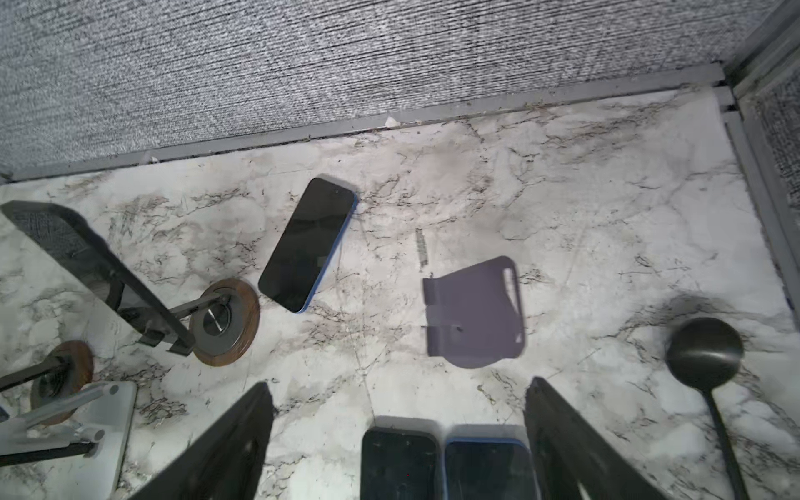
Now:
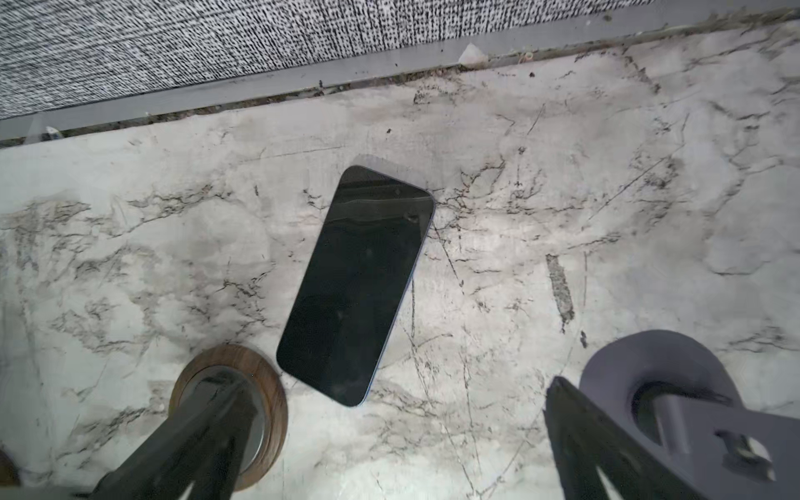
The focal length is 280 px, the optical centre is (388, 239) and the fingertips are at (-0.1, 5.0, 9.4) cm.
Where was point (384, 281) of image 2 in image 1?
[323, 240]
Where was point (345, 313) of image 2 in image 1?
[298, 256]
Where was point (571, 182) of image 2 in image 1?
[433, 189]
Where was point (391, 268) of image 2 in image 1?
[328, 233]
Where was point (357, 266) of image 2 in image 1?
[309, 232]
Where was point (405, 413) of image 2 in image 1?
[326, 320]
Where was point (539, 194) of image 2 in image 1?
[415, 195]
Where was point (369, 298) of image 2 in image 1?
[313, 249]
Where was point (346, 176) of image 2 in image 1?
[310, 183]
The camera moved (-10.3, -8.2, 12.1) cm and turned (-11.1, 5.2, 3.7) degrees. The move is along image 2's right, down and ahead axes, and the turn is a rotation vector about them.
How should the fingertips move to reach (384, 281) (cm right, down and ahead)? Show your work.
In image 1: (323, 240)
Lens distortion: small
Corrected for the turn = (323, 240) rotated by (11.1, -5.2, -3.7) degrees = (293, 190)
Disparity in x = 293 − 384 = -91 px
Pixels from centre = 293 − 388 = -95 px
Depth = (focal length × move right − pixels from centre × move ahead) / disparity = (280 × (-10.3) − (-95) × 12.1) / (-91) = (-2884 − (-1149.5)) / (-91) = -1734.5 / (-91) = 19.1 cm
Right of the camera ≈ -0.2 cm
Down from the camera ≈ 2.7 cm
Offset = (right, down, depth) − fingertips = (-0.2, 2.7, 19.1) − (-0.1, 5.0, 9.4) = (-0.1, -2.3, 9.7) cm
Would closing now pinch that exact spot? no
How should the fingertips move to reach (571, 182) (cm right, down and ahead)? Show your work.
In image 1: (433, 189)
Lens distortion: small
Corrected for the turn = (433, 189) rotated by (11.1, -5.2, -3.7) degrees = (404, 129)
Disparity in x = 404 − 571 = -167 px
Pixels from centre = 404 − 388 = 16 px
Depth = (focal length × move right − pixels from centre × move ahead) / disparity = (280 × (-10.3) − 16 × 12.1) / (-167) = (-2884 − 193.6) / (-167) = -3077.6 / (-167) = 18.4 cm
Right of the camera ≈ 12.1 cm
Down from the camera ≈ -3.5 cm
Offset = (right, down, depth) − fingertips = (12.1, -3.5, 18.4) − (-0.1, 5.0, 9.4) = (12.2, -8.5, 9.0) cm
Would closing now pinch that exact spot? no
